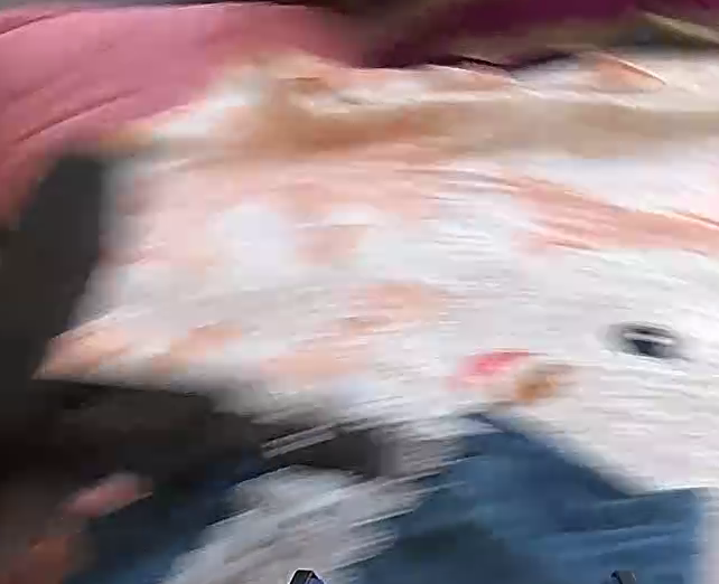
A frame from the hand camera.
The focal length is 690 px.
The camera depth at point [220, 54] is 746mm.
The camera depth at point [637, 264] is 387mm.
The camera depth at point [545, 429] is 286mm.
The camera depth at point [647, 374] is 302mm.
The camera depth at point [253, 375] is 385mm.
The camera depth at point [386, 314] is 406mm.
Point [423, 60] has a depth from the camera of 746mm.
